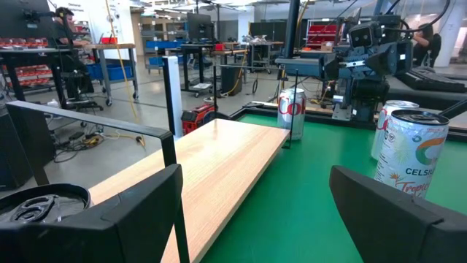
tool tip to the board near 212,168 along axis = 9.6 in
required lateral move for the board near 212,168 = left
